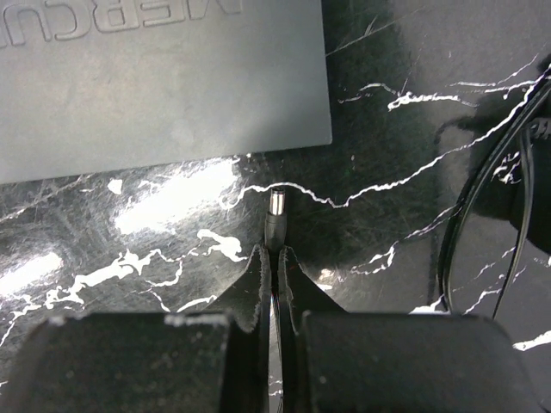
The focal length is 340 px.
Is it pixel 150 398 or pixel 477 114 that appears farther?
pixel 477 114

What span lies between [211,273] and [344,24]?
0.12 m

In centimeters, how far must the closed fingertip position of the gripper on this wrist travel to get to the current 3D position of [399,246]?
5.6

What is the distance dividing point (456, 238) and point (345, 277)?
0.05 meters

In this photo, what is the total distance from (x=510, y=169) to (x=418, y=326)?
0.14 m

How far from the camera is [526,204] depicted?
0.13 m

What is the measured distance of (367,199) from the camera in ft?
0.47

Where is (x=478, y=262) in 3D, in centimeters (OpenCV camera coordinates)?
(9.0, 2.4, 15.1)

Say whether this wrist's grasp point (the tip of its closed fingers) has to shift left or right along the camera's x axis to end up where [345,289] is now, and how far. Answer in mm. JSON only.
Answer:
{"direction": "right", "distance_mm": 33}

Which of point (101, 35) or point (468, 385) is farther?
point (101, 35)

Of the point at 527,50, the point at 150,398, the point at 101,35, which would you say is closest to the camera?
the point at 150,398

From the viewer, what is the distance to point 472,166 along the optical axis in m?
0.14

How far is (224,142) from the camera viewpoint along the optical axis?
0.375 ft

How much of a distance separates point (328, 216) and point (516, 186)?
80mm

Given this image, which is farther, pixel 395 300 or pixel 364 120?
pixel 395 300

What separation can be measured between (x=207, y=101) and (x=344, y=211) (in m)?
0.07

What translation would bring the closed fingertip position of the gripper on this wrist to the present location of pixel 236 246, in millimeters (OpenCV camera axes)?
(-17, -3, 3)

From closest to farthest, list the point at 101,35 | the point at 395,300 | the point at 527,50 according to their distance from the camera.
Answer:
the point at 101,35 → the point at 527,50 → the point at 395,300

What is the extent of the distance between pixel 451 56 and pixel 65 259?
0.19 meters

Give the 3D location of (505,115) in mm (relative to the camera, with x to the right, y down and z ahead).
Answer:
(91, -38, 133)

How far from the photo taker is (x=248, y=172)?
0.14 metres

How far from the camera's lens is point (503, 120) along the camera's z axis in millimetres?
134

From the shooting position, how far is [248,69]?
0.353ft

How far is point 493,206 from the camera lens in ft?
0.47

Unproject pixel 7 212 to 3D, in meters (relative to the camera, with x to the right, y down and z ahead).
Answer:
(-0.123, 0.001, 0.150)

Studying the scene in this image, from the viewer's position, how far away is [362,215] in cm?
14.6

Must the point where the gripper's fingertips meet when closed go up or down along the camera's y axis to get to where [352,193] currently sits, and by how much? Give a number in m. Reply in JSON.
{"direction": "up", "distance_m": 0.027}
